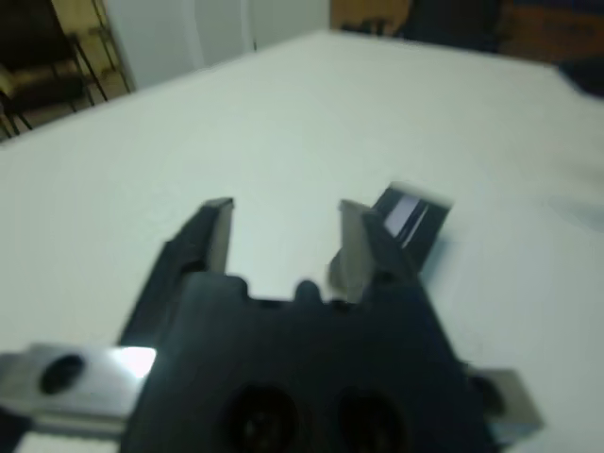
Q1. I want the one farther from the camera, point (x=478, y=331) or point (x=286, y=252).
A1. Point (x=286, y=252).

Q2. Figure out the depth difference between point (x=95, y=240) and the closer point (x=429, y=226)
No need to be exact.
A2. 38 millimetres.

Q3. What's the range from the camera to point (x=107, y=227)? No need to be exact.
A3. 274 millimetres.

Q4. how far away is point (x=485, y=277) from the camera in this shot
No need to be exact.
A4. 212 millimetres.

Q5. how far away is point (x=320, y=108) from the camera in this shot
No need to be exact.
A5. 452 millimetres.

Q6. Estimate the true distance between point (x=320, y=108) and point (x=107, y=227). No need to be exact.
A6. 351 millimetres.

